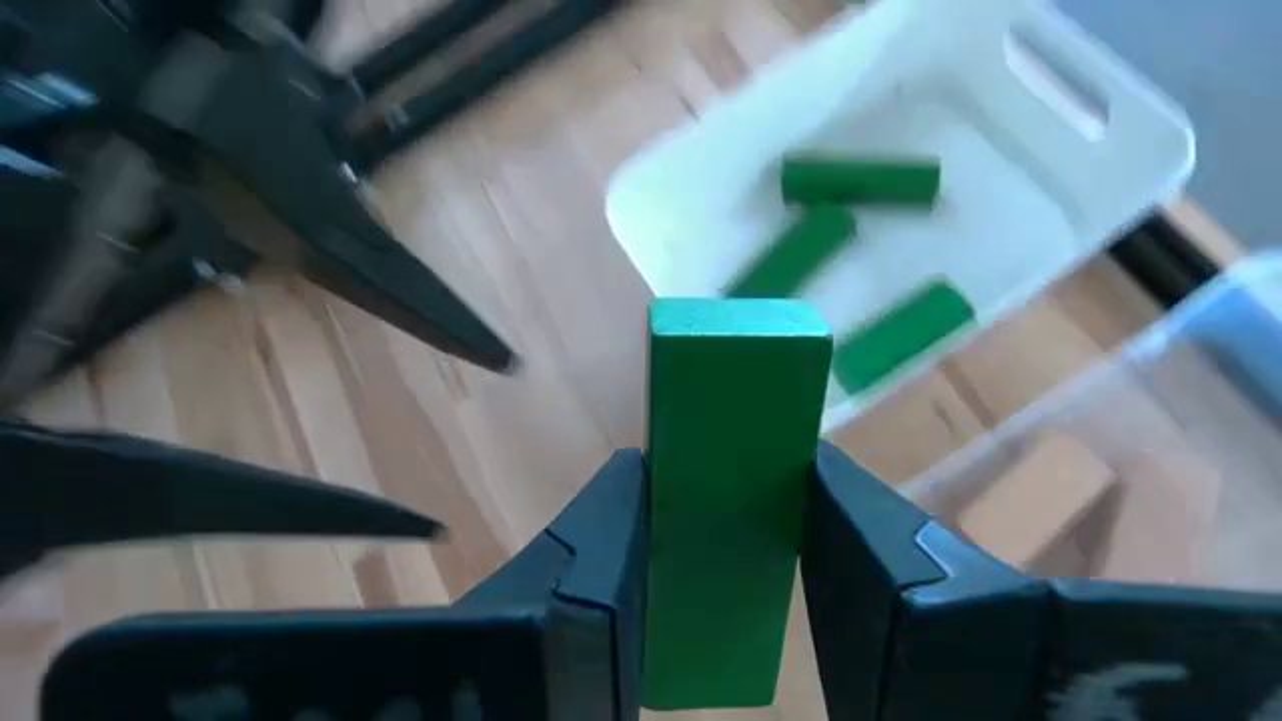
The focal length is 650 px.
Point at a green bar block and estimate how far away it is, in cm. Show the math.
Pixel: (822, 231)
Endpoints: (777, 241), (810, 275)
Size in the image = √((810 − 777)² + (275 − 241)²) = 47 px
Actual size ≈ 2.4 cm
Distance = focal length × actual size / size in the image = 650 × 2.4 / 47 = 33.2 cm
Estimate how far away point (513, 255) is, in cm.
38.0
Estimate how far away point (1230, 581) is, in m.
0.26
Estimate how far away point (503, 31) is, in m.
0.41
